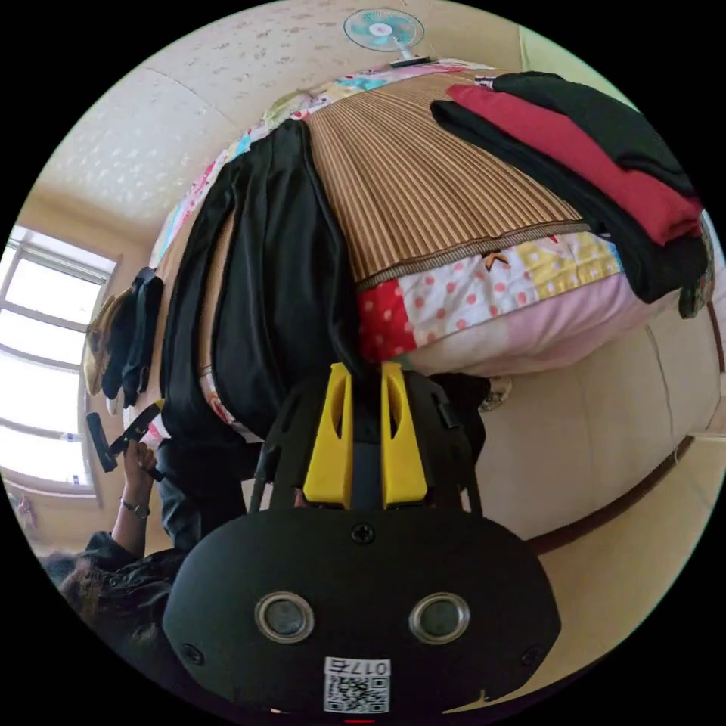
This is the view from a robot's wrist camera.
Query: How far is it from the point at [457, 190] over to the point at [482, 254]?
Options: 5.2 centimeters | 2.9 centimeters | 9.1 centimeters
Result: 9.1 centimeters
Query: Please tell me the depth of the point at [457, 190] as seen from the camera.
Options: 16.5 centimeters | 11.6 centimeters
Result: 16.5 centimeters
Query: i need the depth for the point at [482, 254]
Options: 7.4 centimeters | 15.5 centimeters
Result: 15.5 centimeters
